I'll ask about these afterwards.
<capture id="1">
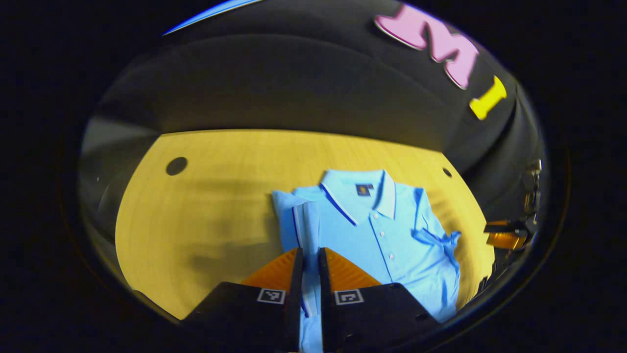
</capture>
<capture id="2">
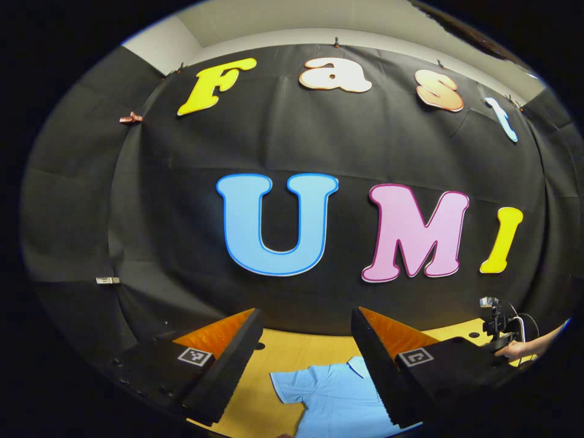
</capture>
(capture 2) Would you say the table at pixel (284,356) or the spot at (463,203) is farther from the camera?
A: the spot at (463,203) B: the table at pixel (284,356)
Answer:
B
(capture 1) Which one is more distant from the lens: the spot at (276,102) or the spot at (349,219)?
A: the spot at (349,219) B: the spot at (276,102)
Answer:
B
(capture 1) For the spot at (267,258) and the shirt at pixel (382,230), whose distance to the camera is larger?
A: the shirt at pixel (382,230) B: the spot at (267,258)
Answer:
A
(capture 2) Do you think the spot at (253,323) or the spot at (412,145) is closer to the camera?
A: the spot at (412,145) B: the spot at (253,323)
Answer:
B
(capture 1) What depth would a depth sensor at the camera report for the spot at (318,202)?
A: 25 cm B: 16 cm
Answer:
A
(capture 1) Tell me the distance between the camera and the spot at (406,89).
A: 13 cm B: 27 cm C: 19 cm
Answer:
B
